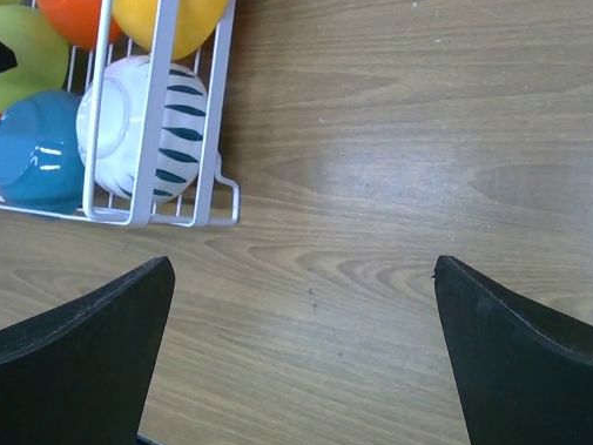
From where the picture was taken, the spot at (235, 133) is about 38.5 centimetres away.
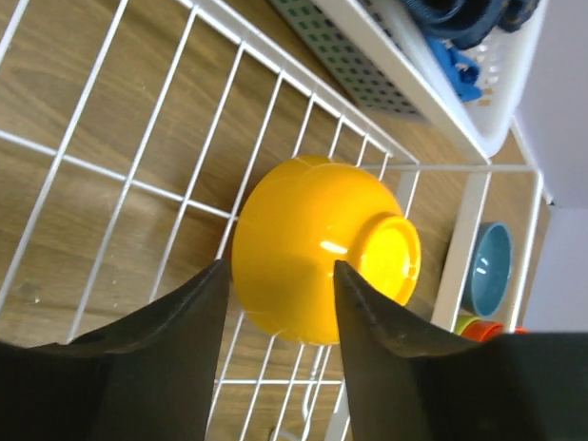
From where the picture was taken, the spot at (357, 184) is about 18.4 centimetres away.
